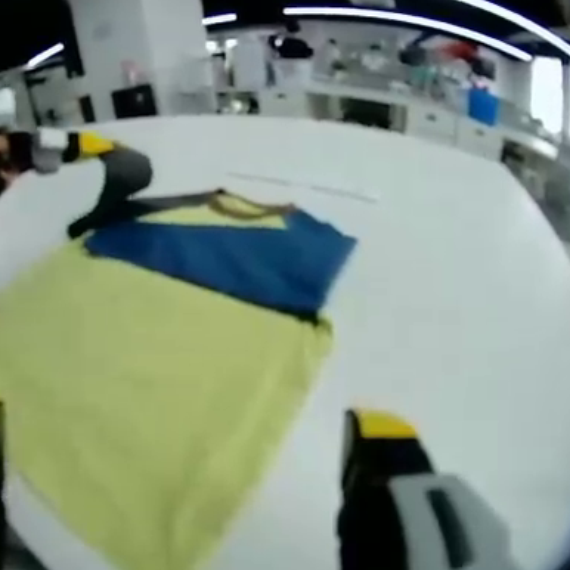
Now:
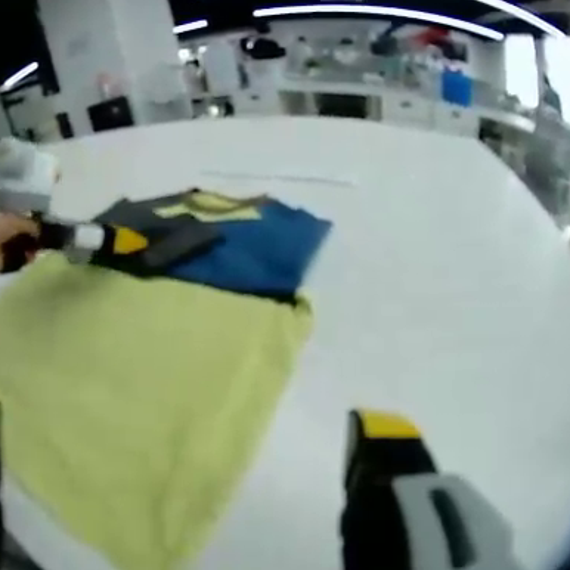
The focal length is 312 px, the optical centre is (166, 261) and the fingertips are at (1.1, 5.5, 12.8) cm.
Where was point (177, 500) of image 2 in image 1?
[186, 508]
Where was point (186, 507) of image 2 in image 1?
[195, 515]
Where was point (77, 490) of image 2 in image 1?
[84, 491]
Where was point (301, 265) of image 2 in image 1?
[325, 283]
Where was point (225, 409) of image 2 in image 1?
[240, 425]
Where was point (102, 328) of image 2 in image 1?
[116, 329]
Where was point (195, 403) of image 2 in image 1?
[210, 416]
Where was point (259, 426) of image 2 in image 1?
[273, 443]
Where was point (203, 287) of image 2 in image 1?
[224, 296]
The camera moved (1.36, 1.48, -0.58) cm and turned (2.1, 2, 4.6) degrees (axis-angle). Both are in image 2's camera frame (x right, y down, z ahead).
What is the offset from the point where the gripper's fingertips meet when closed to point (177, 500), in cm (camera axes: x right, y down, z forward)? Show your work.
In image 1: (186, 508)
Lens distortion: too large to triangulate
Estimated depth ≈ 14.7 cm
Right of the camera ≈ 0.7 cm
Down from the camera ≈ 14.4 cm
From the fingertips = (right, down, depth) - fingertips = (0.7, 14.4, 14.7) - (1.1, 5.5, 12.8) = (-0.4, 8.9, 1.9) cm
Would the fingertips close on that exact spot? no
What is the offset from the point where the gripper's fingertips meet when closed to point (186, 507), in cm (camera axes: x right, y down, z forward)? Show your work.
In image 1: (195, 515)
Lens distortion: too large to triangulate
Estimated depth ≈ 14.2 cm
Right of the camera ≈ 1.2 cm
Down from the camera ≈ 14.6 cm
From the fingertips = (right, down, depth) - fingertips = (1.2, 14.6, 14.2) - (1.1, 5.5, 12.8) = (0.1, 9.1, 1.4) cm
Would the fingertips close on that exact spot? no
